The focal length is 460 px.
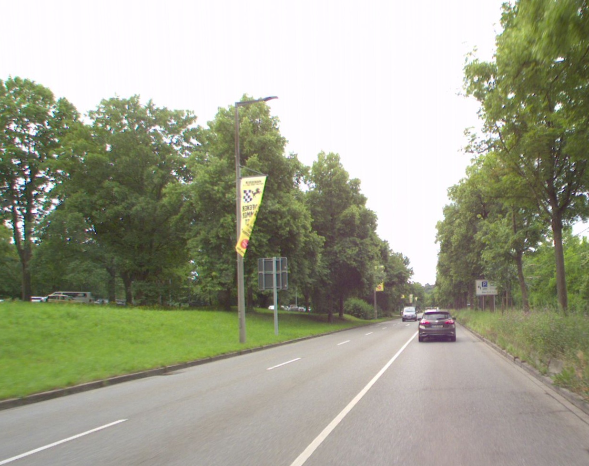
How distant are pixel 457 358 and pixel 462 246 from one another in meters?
24.9

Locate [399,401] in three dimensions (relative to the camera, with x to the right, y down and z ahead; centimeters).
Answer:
(167, 270, 718)

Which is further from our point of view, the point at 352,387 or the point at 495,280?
the point at 495,280

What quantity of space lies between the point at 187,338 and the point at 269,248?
14905 mm

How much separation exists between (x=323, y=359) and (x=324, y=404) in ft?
22.8

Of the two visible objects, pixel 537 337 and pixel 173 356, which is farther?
pixel 173 356

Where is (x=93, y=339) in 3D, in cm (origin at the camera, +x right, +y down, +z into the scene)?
(-658, 376, 1825)

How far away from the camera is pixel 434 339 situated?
21.1m

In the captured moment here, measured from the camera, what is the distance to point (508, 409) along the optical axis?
6.00 m

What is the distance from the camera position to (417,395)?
24.9 ft

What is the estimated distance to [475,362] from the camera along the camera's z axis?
11383 millimetres

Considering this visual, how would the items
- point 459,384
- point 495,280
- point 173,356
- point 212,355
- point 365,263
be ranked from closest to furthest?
point 459,384
point 173,356
point 212,355
point 495,280
point 365,263

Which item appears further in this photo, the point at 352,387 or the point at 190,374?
the point at 190,374

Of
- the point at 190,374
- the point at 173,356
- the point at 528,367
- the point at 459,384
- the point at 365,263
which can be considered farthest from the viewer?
the point at 365,263

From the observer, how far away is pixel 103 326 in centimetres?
2043

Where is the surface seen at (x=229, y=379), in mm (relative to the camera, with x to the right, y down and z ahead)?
(-1434, 3393, 11358)

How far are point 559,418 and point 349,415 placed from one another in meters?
3.00

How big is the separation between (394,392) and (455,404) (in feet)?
5.27

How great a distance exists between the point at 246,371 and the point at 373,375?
4.00 metres

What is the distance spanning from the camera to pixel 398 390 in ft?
27.0

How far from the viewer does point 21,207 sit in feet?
172

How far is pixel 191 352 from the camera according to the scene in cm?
1741

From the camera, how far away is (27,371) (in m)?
12.9
